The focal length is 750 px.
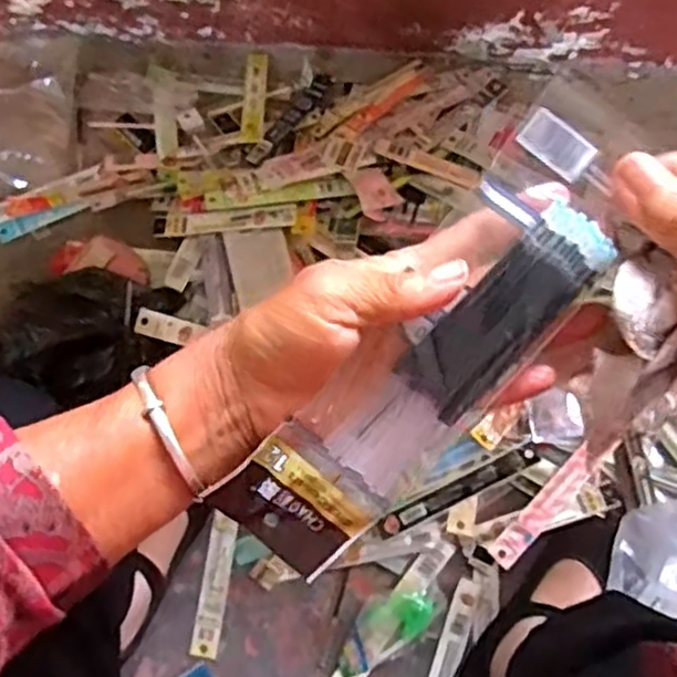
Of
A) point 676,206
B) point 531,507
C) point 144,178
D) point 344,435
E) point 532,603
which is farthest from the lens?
point 144,178

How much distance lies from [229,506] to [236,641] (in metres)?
0.483

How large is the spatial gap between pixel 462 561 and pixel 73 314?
453mm

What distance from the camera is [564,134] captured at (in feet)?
0.946

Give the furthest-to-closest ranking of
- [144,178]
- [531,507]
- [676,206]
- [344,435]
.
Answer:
[144,178]
[531,507]
[344,435]
[676,206]

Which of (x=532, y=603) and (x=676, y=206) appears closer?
(x=676, y=206)

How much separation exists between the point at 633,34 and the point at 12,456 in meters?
0.889

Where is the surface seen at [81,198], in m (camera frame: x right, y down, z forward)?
(-0.303, -0.164, 0.862)

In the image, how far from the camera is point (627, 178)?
280 millimetres

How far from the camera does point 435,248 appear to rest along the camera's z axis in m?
0.298

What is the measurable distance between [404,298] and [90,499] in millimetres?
145

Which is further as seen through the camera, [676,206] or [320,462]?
[320,462]

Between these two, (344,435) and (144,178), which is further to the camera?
(144,178)

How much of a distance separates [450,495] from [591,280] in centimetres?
49.9

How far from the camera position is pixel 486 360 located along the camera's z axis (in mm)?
296

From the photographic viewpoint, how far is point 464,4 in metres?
0.861

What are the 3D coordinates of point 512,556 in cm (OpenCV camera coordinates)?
(17.2, 21.6, 76.2)

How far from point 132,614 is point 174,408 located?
41.0 cm

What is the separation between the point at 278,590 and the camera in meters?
0.746

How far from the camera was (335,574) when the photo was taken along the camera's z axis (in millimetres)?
756

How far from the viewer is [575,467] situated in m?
0.775

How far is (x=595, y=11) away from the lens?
871mm

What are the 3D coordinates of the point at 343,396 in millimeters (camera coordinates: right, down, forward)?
(2, 23, 299)
